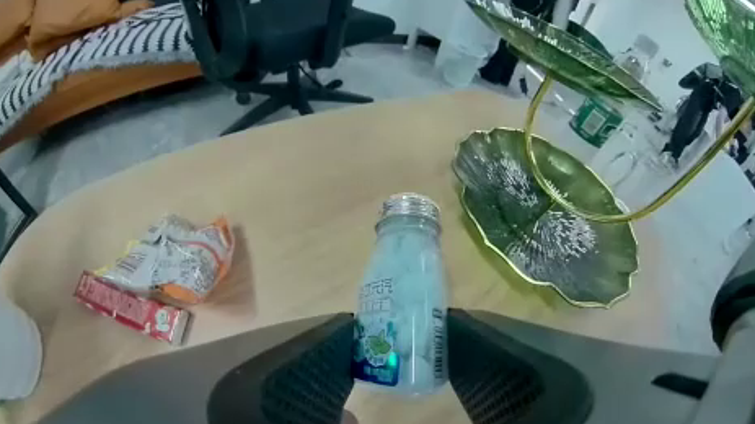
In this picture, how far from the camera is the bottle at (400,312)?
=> About 8.9 centimeters.
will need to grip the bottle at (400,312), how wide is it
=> About 3.6 centimeters.
